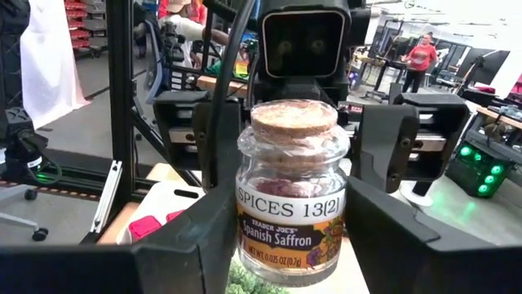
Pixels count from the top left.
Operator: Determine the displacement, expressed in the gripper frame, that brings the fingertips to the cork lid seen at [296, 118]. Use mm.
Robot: right 1, then up 34, then back 12
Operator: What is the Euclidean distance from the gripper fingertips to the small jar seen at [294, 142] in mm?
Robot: 34
